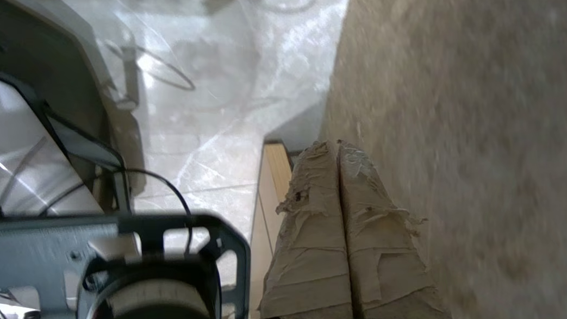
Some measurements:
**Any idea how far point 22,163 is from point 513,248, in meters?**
0.508 metres

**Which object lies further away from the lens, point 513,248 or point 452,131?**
point 452,131

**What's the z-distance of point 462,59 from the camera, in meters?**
0.316 metres

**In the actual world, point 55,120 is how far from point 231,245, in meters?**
0.264 metres

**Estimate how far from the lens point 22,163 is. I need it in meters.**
0.395 metres

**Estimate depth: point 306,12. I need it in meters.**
0.522 metres

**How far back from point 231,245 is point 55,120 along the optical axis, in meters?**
0.106 metres

